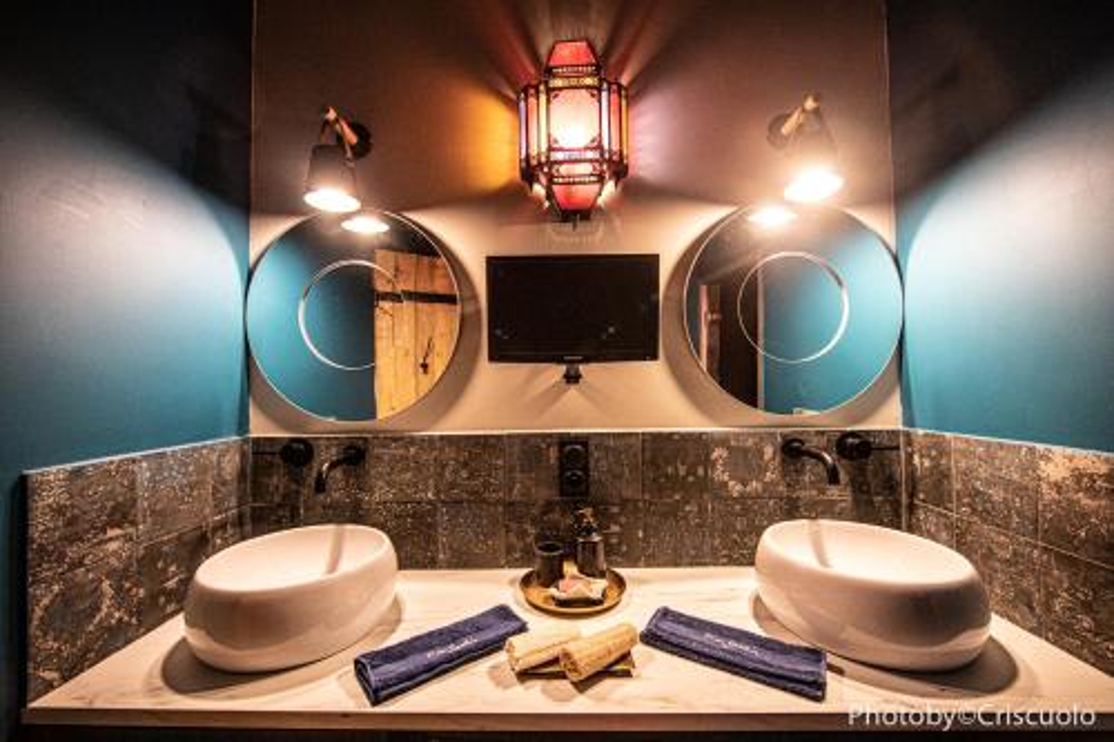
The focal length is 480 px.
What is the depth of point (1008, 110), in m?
1.090
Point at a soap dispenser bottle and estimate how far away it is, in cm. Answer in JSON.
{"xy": [589, 544], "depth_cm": 122.5}
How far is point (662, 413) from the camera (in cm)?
140.2
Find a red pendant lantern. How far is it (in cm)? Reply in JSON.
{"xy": [573, 130], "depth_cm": 130.5}
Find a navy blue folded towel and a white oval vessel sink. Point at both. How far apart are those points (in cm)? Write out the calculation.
Navy blue folded towel: at (740, 651), depth ≈ 96.4 cm
White oval vessel sink: at (874, 593), depth ≈ 91.8 cm
Gap in the image plane ≈ 27.5 cm
Depth gap = 96.4 - 91.8 = 4.6 cm
Total distance = √(gap in the image plane² + depth gap²) = √(27.5² + 4.6²) = 27.9 cm
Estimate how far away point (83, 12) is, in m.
1.000
